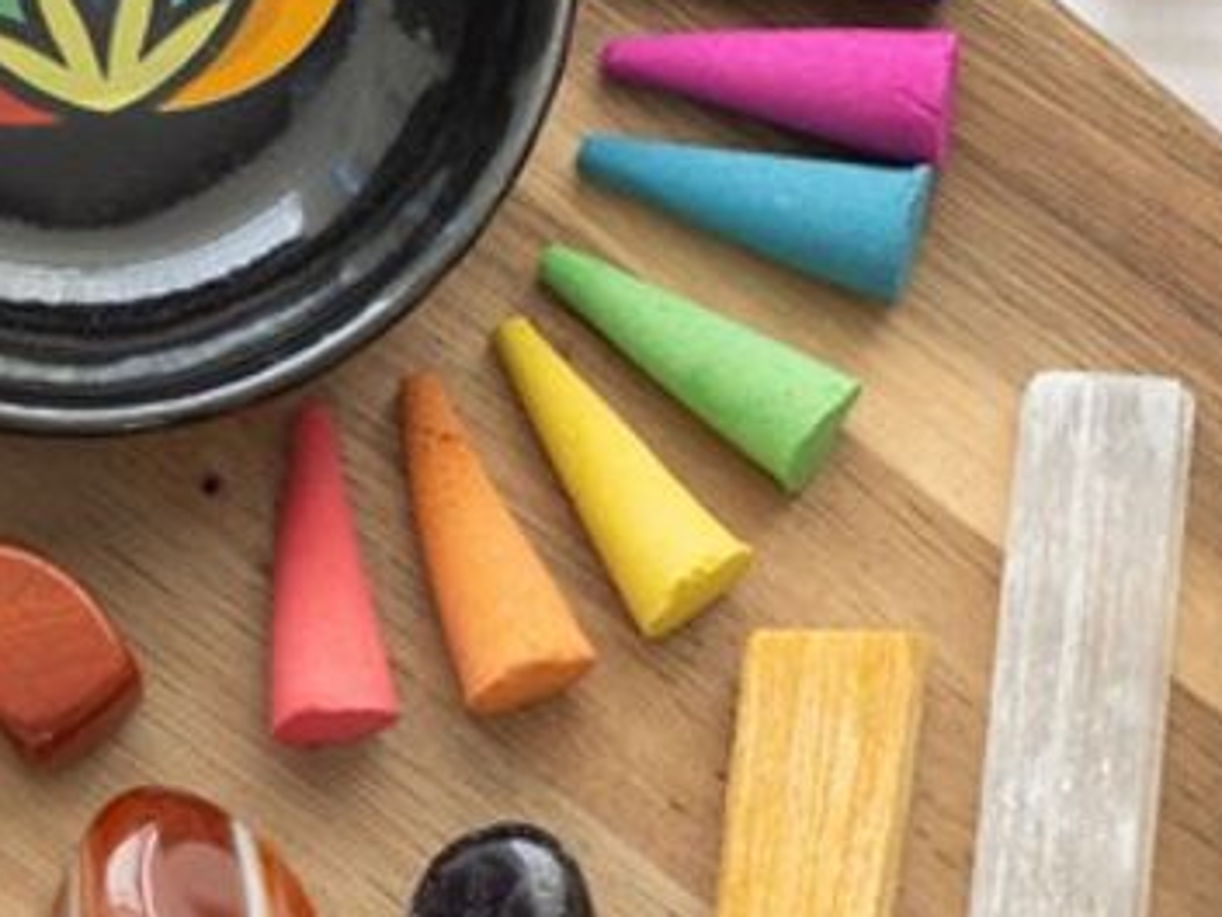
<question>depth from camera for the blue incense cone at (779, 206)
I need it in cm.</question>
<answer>Approx. 48.3 centimeters</answer>
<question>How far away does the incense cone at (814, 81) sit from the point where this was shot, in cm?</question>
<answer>Approx. 48.2 centimeters</answer>
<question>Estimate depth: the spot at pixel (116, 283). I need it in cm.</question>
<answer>Approx. 48.8 centimeters</answer>
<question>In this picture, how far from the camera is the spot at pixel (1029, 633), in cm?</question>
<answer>Approx. 48.5 centimeters</answer>
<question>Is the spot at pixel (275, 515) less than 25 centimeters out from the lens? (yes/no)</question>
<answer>No</answer>
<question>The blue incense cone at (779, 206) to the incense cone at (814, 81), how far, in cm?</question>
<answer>Approx. 1.1 centimeters</answer>
